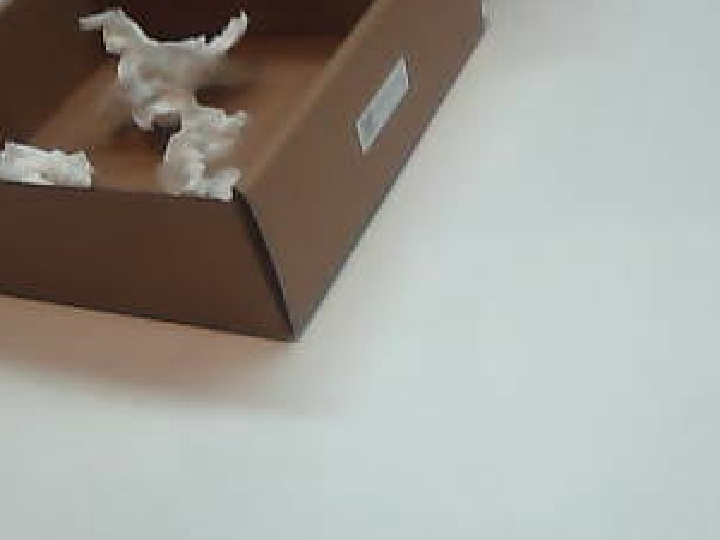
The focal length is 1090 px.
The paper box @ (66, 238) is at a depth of 0.37 meters.
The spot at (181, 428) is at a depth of 0.34 meters.
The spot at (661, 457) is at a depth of 0.29 meters.
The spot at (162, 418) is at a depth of 0.35 meters.
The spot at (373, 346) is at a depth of 0.35 meters.
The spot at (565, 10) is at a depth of 0.46 meters.
